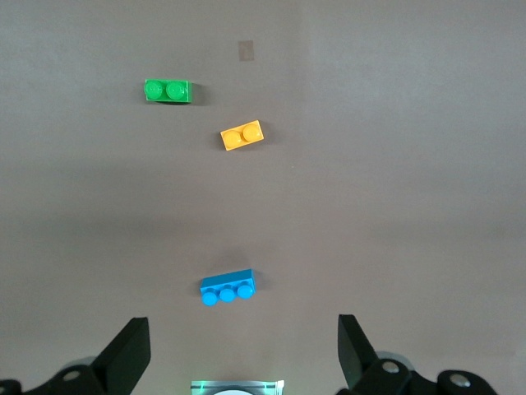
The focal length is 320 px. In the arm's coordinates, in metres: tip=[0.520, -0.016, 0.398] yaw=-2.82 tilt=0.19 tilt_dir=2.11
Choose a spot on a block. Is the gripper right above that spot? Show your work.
Block: pixel (227, 287)
Spot straight below the gripper: (249, 173)
Gap right in the image ≈ -0.045 m
Gap up in the image ≈ -0.192 m
Image right, in the arm's axes = (cos(yaw), sin(yaw)) = (cos(-2.82), sin(-2.82)) = (-0.949, -0.316)
Image up, in the arm's axes = (-sin(yaw), cos(yaw)) = (0.316, -0.949)
Move = gap right × image right + gap up × image up = -0.045 × (-0.949, -0.316) + (-0.192) × (0.316, -0.949) = (-0.018, 0.196) m
Target = tip + move = (0.520, -0.016) + (-0.018, 0.196) = (0.502, 0.180) m
Length of the move = √((-0.018)² + 0.196²) = 0.197 m
Lined up (within 0.02 m)? 0.197 ≥ 0.02, so no
